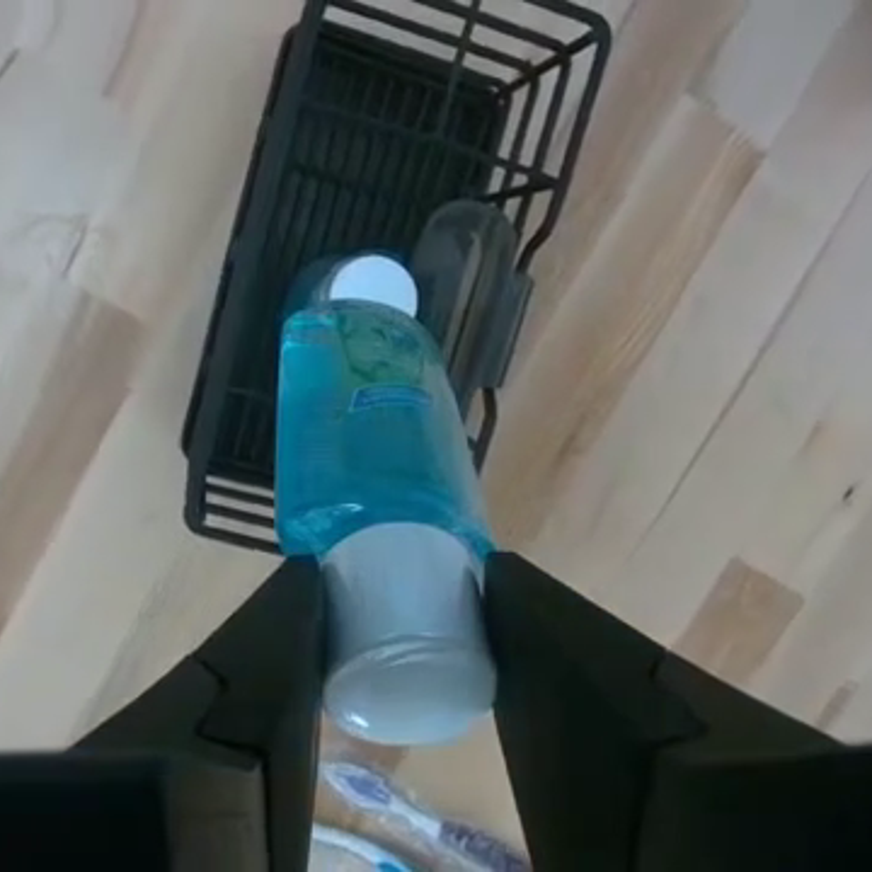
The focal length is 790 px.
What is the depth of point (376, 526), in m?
0.106
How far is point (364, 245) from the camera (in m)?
0.294
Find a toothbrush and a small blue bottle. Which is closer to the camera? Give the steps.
Toothbrush: at (362, 786), depth ~ 33.5 cm
Small blue bottle: at (376, 475), depth ~ 11.6 cm
Depths: 11.6 < 33.5
Closer: small blue bottle
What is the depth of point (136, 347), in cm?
29.0
